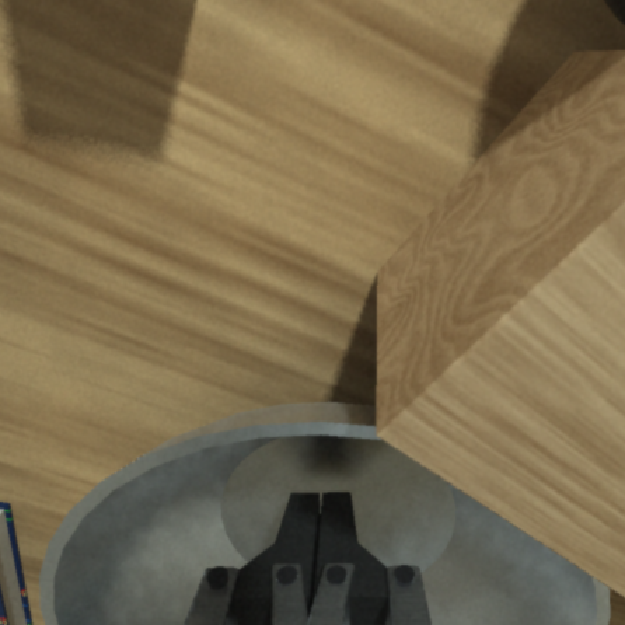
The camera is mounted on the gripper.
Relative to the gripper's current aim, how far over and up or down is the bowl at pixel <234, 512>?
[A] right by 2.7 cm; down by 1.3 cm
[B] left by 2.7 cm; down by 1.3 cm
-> B
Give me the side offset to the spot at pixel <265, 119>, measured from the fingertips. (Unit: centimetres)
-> left by 0.7 cm
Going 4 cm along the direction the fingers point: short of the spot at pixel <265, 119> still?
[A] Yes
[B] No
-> B
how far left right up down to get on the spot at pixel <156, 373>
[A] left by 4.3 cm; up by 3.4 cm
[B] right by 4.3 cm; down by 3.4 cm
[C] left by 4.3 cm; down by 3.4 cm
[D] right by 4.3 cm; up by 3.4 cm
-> A
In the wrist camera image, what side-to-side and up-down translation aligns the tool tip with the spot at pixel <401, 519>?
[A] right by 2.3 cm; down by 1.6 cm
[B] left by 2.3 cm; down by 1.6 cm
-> A
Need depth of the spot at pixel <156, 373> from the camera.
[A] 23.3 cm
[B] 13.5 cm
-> B
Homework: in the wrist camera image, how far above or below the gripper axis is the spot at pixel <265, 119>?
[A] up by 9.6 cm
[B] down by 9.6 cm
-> A
